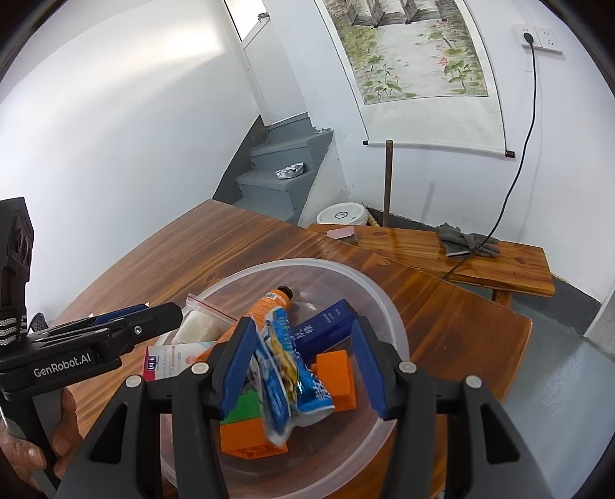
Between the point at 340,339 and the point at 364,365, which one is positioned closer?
the point at 364,365

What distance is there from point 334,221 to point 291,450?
4.133 feet

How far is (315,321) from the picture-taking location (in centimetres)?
17.7

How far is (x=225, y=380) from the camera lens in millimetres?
71

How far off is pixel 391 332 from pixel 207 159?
206.8 cm

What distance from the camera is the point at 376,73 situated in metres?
0.78

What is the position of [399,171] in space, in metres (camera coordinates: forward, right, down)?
(1.078, 0.491, -0.469)

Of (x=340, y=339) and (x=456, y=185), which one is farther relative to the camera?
(x=456, y=185)

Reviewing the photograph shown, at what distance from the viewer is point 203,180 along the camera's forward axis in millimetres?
1817

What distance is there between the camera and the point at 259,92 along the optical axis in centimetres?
169.1

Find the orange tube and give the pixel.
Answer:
[265,303]

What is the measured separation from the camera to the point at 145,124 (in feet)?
4.41

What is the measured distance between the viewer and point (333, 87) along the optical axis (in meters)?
1.04

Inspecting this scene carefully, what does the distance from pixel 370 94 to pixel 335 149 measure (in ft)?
1.60

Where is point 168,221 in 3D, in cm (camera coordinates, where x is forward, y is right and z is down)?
(175.9, -114.4, -35.0)

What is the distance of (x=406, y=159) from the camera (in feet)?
3.25

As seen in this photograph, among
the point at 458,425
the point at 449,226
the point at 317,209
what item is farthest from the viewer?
the point at 317,209

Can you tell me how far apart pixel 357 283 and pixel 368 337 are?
3.68 inches
